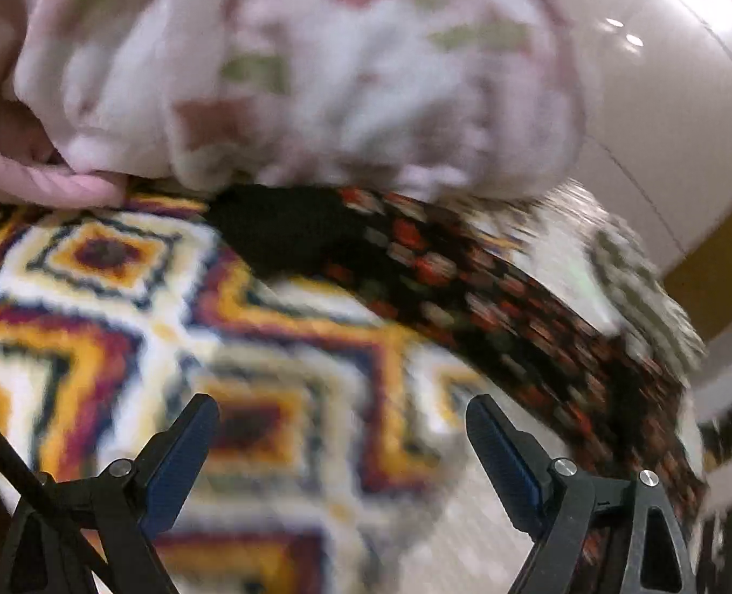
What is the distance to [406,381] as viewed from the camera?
0.20 m

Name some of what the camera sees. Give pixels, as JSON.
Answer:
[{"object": "dark band", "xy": [481, 290]}]

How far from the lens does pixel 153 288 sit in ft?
0.52

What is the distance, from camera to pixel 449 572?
130 millimetres

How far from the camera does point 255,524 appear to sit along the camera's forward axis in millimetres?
114

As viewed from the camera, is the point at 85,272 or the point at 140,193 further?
the point at 140,193

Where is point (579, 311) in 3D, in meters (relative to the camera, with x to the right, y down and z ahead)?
(0.300, 0.017, 0.395)

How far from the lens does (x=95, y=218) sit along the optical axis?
156 mm

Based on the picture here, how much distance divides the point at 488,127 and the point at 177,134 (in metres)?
0.24

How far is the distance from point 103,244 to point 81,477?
133 millimetres

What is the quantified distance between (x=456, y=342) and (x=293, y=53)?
206 millimetres

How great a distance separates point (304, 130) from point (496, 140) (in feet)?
0.57

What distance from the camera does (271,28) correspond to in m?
0.12

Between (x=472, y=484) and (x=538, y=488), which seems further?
(x=472, y=484)

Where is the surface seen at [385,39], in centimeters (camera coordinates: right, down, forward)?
(1.5, -15.4, 15.4)

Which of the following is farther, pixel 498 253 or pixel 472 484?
pixel 498 253

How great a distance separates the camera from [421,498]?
157mm

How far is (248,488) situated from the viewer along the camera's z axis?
4.86 inches
